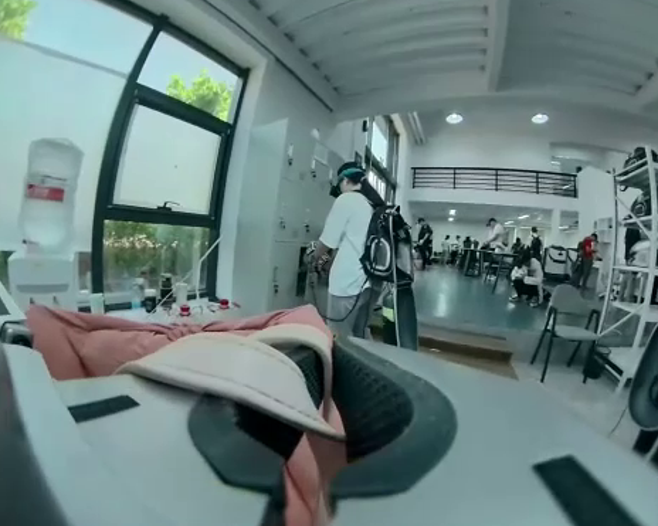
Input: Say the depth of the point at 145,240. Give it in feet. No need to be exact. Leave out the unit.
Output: 4
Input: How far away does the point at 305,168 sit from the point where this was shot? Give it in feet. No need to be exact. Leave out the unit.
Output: 5
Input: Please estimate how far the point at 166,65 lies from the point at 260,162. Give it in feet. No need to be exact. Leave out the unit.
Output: 4
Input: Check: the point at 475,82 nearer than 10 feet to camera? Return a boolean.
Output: true
